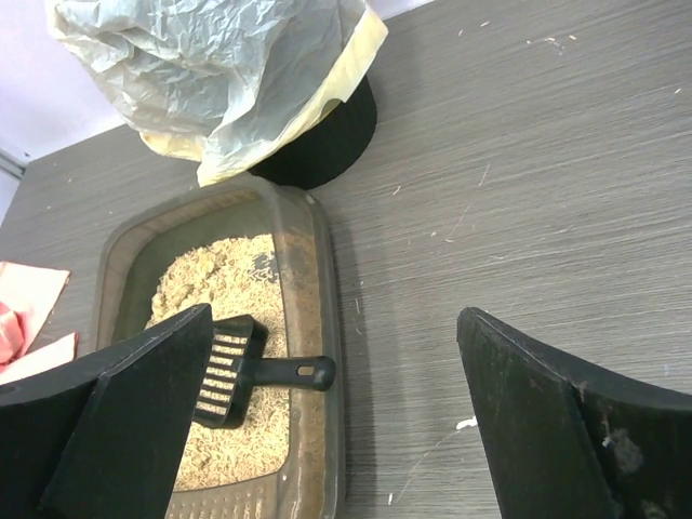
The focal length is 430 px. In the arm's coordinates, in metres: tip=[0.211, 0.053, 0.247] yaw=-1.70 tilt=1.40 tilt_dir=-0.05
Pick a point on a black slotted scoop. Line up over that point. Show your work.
Black slotted scoop: at (236, 368)
Going straight down, the gripper lands at: (454, 419)
Gap right in the picture ≈ -0.165 m
Gap up in the picture ≈ 0.041 m
Picture right, in the arm's axes = (cos(yaw), sin(yaw)) = (cos(-1.70), sin(-1.70)) = (-0.129, -0.992)
Picture up, in the arm's axes = (-sin(yaw), cos(yaw)) = (0.992, -0.129)
Move = gap right × picture right + gap up × picture up = -0.165 × (-0.129, -0.992) + 0.041 × (0.992, -0.129) = (0.062, 0.158) m
Target = tip + move = (0.211, 0.053) + (0.062, 0.158) = (0.273, 0.211) m
Distance to move = √(0.062² + 0.158²) = 0.170 m
Lined up to begin with (within 0.02 m)? 0.170 ≥ 0.02, so no
